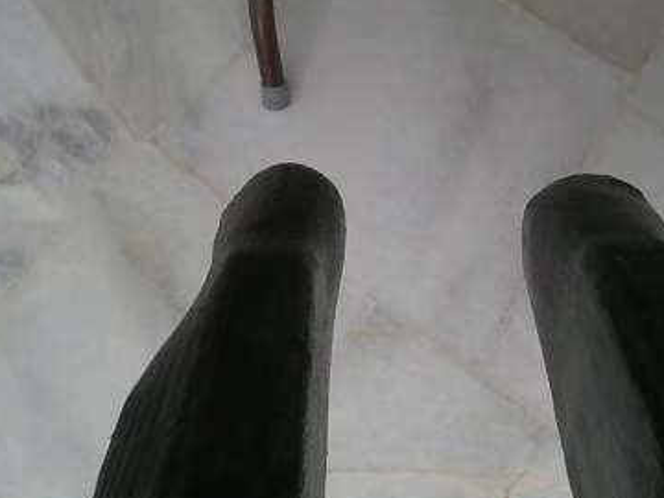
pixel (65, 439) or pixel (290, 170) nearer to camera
Pixel (290, 170), it seems.
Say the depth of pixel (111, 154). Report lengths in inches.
28.3 in from the camera.
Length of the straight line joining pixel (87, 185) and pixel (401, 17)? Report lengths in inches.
13.1 in
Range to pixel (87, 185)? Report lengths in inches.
Around 28.6 in.
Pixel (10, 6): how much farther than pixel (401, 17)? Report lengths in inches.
Roughly 4.0 in.
